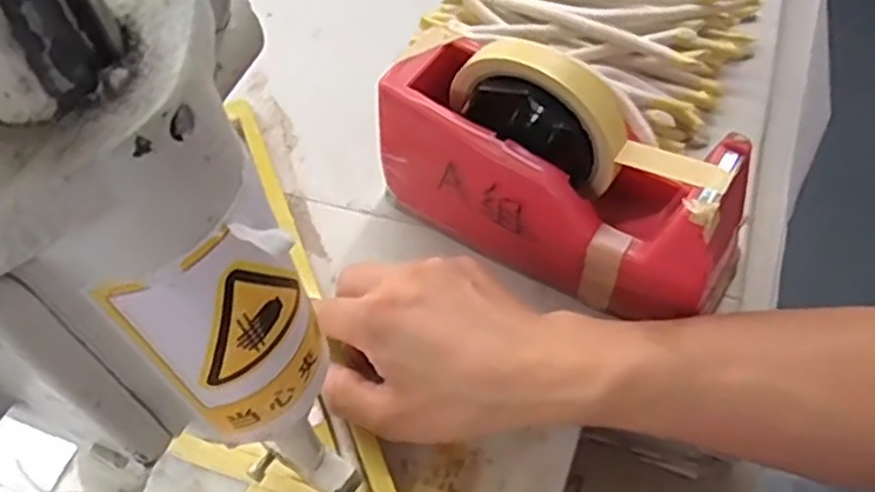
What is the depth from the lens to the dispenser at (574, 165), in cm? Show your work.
Edges: (379, 89), (739, 254)
Actual span parallel to the image plane ≈ 21.4 cm
Span in the image = sqrt((739 - 379)^2 + (254 - 89)^2) = 396 px
Focal length ≈ 750 px
Depth = focal length * actual span / span in the image = 750 * 21.4 / 396 = 40.5 cm
